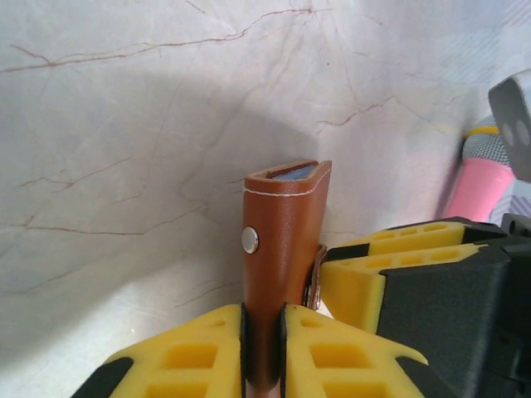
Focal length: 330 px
Does the TCP fall short of the pink microphone near x=485, y=176 after 70 millimetres along its heading? (yes/no) Yes.
Where does the pink microphone near x=485, y=176 sit, left or right, with respect to the gripper? Right.
